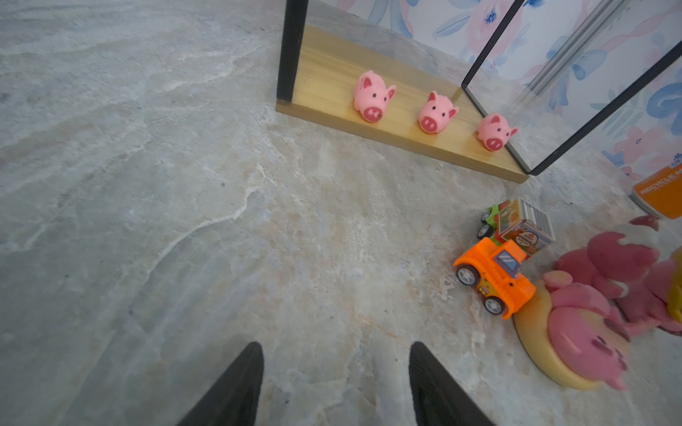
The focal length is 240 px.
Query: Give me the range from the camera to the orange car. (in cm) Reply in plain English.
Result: From the viewpoint of this photo, the orange car is 15.2 centimetres away.
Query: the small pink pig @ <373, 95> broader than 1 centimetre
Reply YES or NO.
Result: YES
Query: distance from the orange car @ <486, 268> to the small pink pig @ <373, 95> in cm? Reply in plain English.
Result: Going straight from the orange car @ <486, 268> to the small pink pig @ <373, 95> covers 15.6 centimetres.
